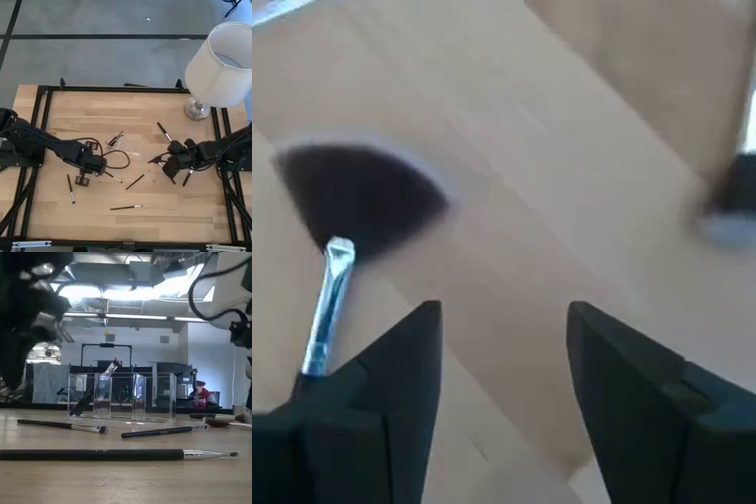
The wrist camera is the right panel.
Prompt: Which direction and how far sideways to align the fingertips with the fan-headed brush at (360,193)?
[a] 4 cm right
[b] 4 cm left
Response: b

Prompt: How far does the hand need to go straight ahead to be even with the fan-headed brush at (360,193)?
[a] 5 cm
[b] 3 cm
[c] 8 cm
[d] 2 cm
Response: a

